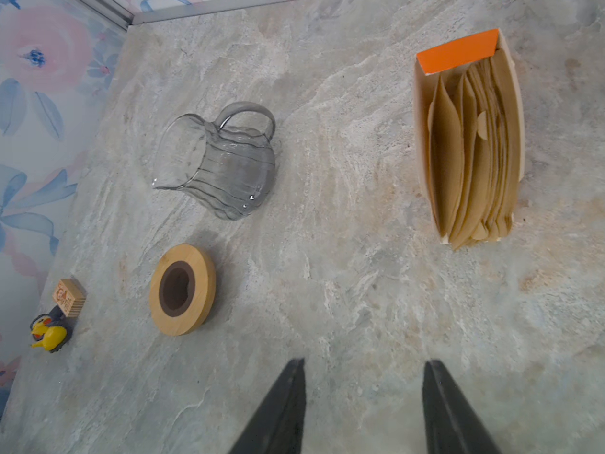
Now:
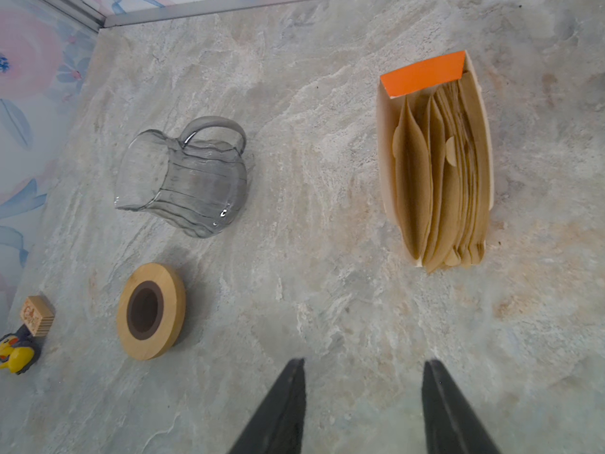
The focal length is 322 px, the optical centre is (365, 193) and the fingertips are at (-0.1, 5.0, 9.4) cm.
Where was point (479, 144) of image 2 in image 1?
[511, 117]
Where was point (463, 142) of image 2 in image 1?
[495, 116]
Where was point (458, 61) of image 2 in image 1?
[491, 38]
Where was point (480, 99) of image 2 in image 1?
[513, 74]
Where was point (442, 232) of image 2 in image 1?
[471, 206]
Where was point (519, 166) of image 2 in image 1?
[543, 146]
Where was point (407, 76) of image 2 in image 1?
[442, 54]
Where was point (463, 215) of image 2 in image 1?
[493, 188]
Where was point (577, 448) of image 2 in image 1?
[602, 413]
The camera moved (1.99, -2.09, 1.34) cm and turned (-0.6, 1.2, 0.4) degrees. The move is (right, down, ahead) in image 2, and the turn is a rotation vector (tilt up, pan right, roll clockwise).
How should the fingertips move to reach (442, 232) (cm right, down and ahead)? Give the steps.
In image 1: (471, 206)
Lens distortion: small
With the camera's turn undone = (471, 206) rotated by (0.6, -1.2, -0.4) degrees = (464, 202)
Parallax in y = 202 − 232 = -30 px
Pixels from centre = 202 − 193 = 9 px
Depth = (focal length × move down − pixels from centre × move ahead) / parallax = (322 × (-2.09) − 9 × 1.34) / (-30) = (-672.98 − 12.06) / (-30) = -685.04 / (-30) = 22.8 cm
Right of the camera ≈ 5.5 cm
Down from the camera ≈ 2.6 cm
Offset = (right, down, depth) − fingertips = (5.5, 2.6, 22.8) − (-0.1, 5.0, 9.4) = (5.6, -2.4, 13.4) cm
Would the fingertips close on that exact spot? no
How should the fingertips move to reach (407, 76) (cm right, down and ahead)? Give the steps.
In image 1: (442, 54)
Lens distortion: small
With the camera's turn undone = (442, 54) rotated by (0.6, -1.2, -0.4) degrees = (434, 50)
Parallax in x = 434 − 407 = 27 px
Pixels from centre = 434 − 365 = 69 px
Depth = (focal length × move right − pixels from centre × move ahead) / parallax = (322 × 1.99 − 69 × 1.34) / 27 = (640.78 − 92.46) / 27 = 548.32 / 27 = 20.3 cm
Right of the camera ≈ 2.7 cm
Down from the camera ≈ -6.9 cm
Offset = (right, down, depth) − fingertips = (2.7, -6.9, 20.3) − (-0.1, 5.0, 9.4) = (2.8, -11.9, 10.9) cm
Would the fingertips close on that exact spot? no
